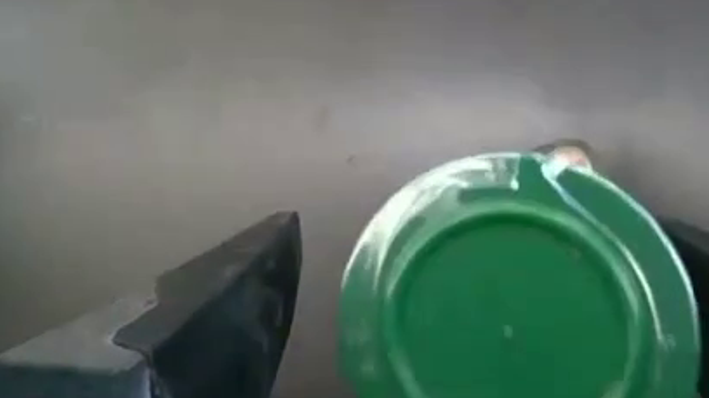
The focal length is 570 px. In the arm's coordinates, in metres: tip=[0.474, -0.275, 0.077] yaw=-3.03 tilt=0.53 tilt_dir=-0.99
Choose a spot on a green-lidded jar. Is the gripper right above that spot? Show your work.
Green-lidded jar: at (516, 311)
Going straight down, the gripper lands at: (480, 238)
Gap right in the picture ≈ 0.010 m
Gap up in the picture ≈ -0.007 m
Picture right, in the arm's axes = (cos(yaw), sin(yaw)) = (cos(-3.03), sin(-3.03)) = (-0.994, -0.111)
Picture up, in the arm's axes = (-sin(yaw), cos(yaw)) = (0.111, -0.994)
Move = gap right × picture right + gap up × picture up = 0.010 × (-0.994, -0.111) + (-0.007) × (0.111, -0.994) = (-0.011, 0.006) m
New position = tip + move = (0.474, -0.275) + (-0.011, 0.006) = (0.463, -0.269) m
Distance to move = √((-0.011)² + 0.006²) = 0.013 m
Lined up (within 0.02 m)? 0.013 < 0.02, so yes
